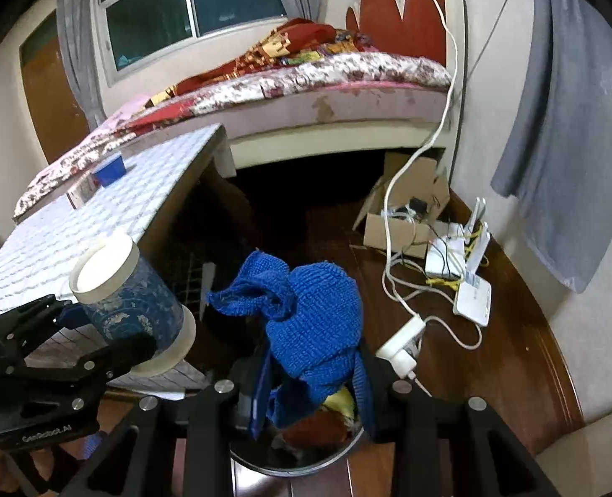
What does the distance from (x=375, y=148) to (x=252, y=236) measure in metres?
0.48

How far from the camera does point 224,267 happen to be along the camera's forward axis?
27.58 inches

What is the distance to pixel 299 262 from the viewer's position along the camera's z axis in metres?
0.80

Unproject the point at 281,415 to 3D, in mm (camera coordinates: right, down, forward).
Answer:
(-12, 79, 103)

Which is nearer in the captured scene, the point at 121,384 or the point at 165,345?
the point at 165,345

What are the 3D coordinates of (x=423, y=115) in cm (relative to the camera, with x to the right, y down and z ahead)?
(36.3, -42.6, 66.9)

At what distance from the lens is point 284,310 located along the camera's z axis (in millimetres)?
98

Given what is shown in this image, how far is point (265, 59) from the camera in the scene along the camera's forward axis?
3.890 ft

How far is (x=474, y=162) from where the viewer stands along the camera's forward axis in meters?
0.70

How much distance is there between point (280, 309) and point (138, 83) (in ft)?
8.17

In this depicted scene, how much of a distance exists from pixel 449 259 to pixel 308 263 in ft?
1.42

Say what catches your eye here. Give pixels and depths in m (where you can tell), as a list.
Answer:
- small box (81,193)
- bed (308,91): 0.616 m
- small blue cup (109,172): 0.429 m
- blue knitted cloth (312,317): 0.097 m
- cardboard box (408,208): 0.854 m

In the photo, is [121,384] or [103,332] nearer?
[103,332]

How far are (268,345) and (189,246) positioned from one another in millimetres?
784

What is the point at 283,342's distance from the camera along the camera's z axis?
9.7 cm

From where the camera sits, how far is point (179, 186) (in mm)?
330

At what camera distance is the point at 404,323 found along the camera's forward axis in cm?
59.8

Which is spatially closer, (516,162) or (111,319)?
(111,319)
